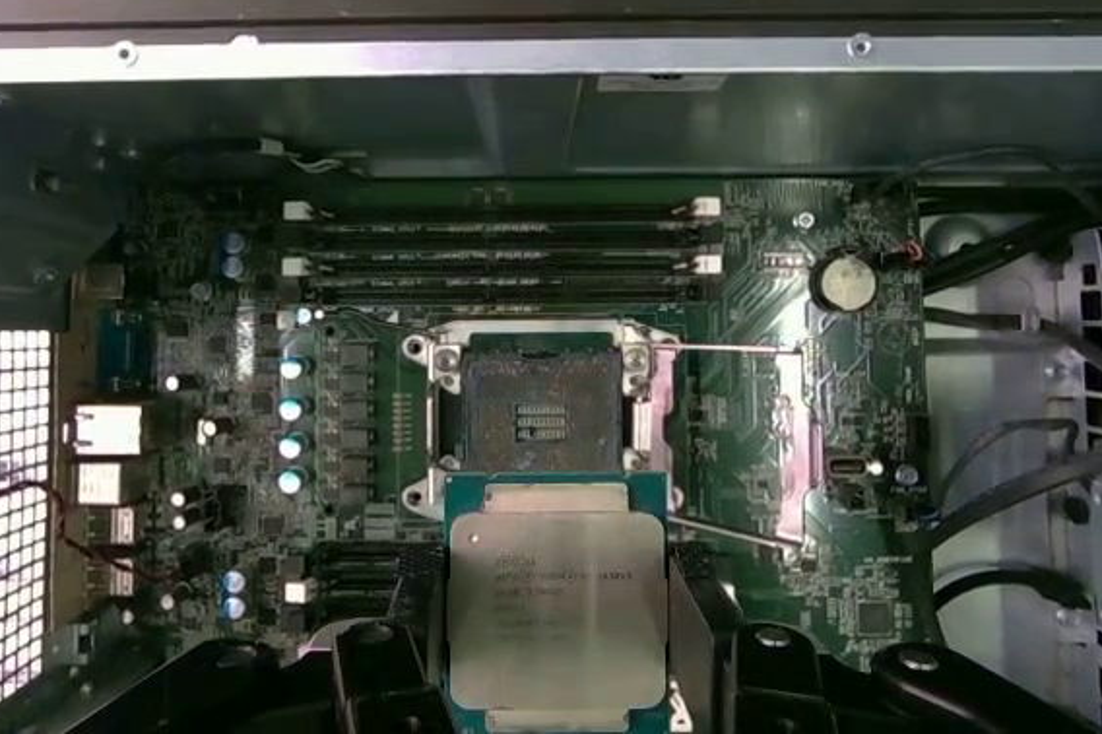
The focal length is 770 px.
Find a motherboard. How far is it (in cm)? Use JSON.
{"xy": [326, 344], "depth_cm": 28.8}
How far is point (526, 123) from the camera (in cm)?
21.6
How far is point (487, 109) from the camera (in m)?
0.202
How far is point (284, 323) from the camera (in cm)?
28.6
